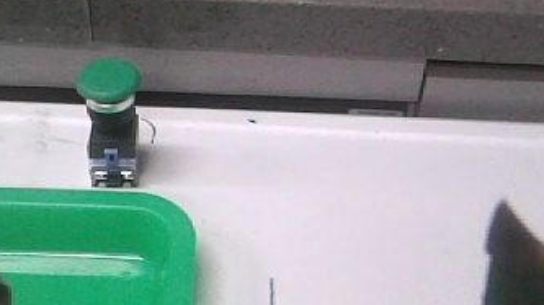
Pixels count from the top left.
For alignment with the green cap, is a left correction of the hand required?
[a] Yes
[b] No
[a] Yes
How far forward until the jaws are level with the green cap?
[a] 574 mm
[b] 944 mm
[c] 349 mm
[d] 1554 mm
[c] 349 mm
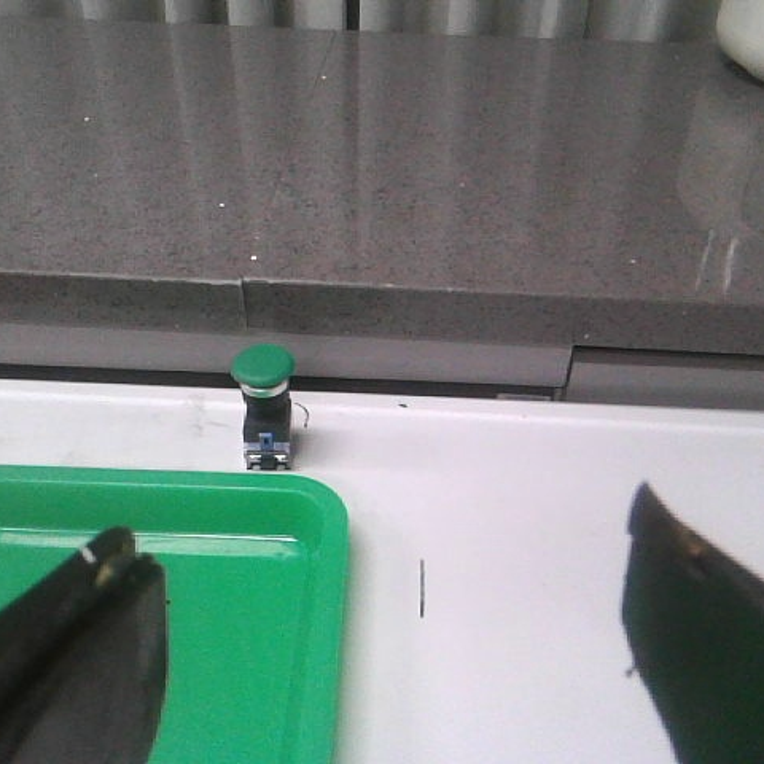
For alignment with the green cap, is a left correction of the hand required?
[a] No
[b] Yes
[b] Yes
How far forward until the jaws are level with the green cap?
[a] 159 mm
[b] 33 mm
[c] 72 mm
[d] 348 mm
[d] 348 mm
